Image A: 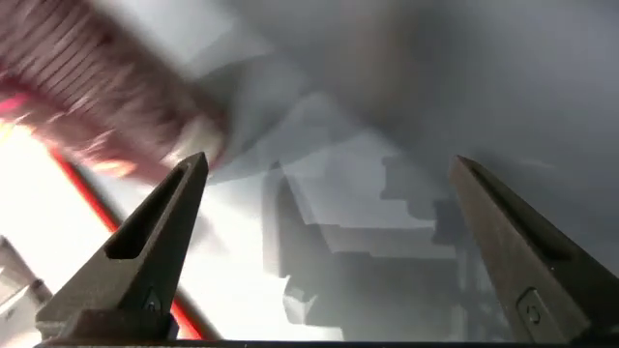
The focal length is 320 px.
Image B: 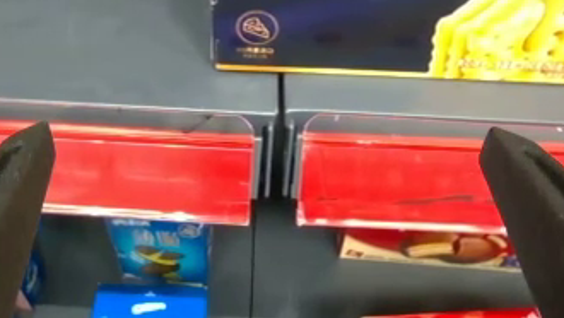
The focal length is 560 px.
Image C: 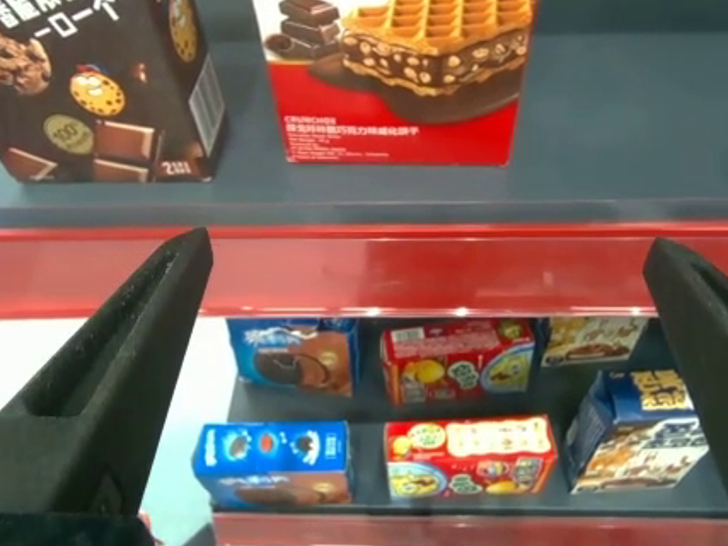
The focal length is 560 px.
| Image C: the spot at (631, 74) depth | 261 mm |
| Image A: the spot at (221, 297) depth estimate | 180 mm |
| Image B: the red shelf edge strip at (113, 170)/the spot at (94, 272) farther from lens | the spot at (94, 272) |
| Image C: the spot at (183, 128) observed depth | 214 mm |
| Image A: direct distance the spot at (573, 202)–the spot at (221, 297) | 206 mm |
